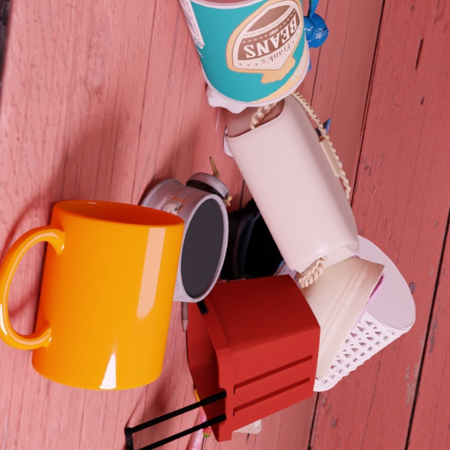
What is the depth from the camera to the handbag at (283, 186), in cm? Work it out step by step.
Edges: (237, 121), (318, 277)
Actual span across the line of sight ≈ 19.5 cm
Span in the image = √((318 − 237)² + (277 − 121)²) = 176 px
Focal length ≈ 700 px
Distance = focal length × actual span ÷ span in the image = 700 × 19.5 ÷ 176 = 77.6 cm
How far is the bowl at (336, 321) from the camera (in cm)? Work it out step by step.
Edges: (378, 263), (315, 378)
Actual span across the line of sight ≈ 15.3 cm
Span in the image = √((378 − 315)² + (378 − 263)²) = 131 px
Distance = focal length × actual span ÷ span in the image = 700 × 15.3 ÷ 131 = 81.8 cm
